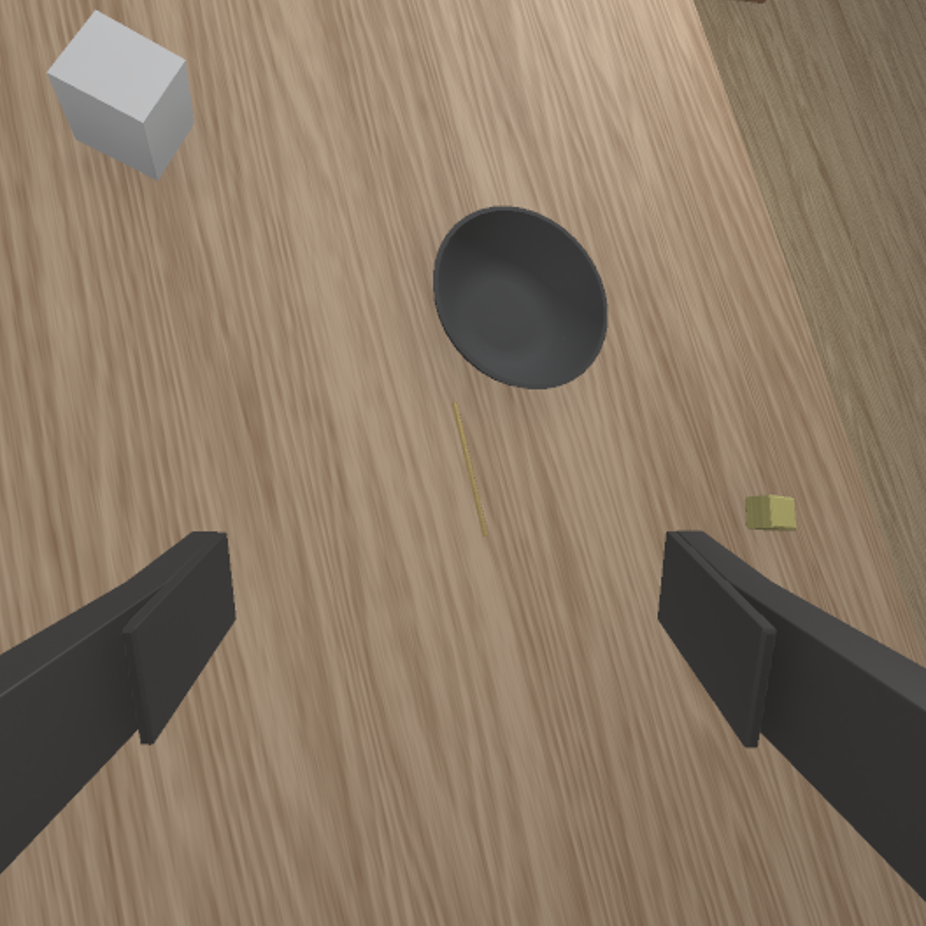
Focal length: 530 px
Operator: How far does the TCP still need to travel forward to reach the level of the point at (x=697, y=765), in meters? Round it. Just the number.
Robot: 0.17
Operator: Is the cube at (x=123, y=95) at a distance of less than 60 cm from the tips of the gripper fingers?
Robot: Yep.
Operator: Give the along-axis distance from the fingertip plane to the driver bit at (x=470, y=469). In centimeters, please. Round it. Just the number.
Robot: 20
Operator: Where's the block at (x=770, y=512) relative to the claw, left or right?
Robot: right
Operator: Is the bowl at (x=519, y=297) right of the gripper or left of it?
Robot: right
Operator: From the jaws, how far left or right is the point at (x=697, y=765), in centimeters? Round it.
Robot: right by 16
